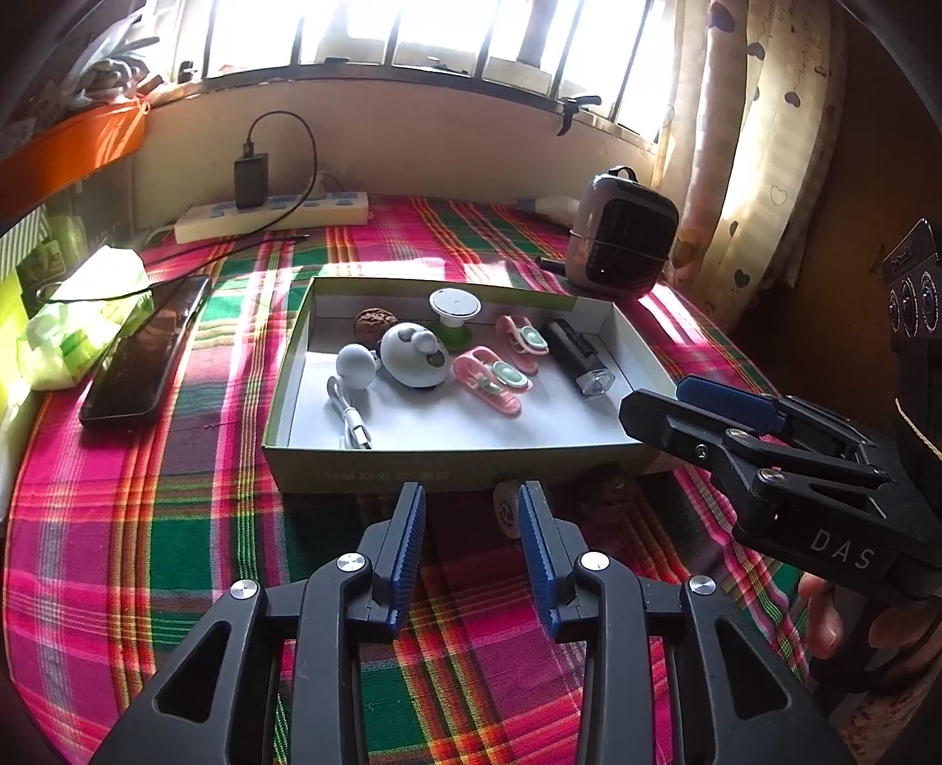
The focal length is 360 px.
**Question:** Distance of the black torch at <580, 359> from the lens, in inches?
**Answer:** 9.5 inches

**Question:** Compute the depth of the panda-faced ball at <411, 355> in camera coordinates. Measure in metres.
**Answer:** 0.210 metres

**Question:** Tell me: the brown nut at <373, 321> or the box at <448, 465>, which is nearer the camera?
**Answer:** the box

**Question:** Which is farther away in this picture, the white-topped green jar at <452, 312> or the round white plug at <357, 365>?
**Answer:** the white-topped green jar

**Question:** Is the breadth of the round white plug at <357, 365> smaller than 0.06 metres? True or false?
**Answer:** true

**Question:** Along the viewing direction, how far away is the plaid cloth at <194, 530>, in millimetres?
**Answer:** 126 millimetres

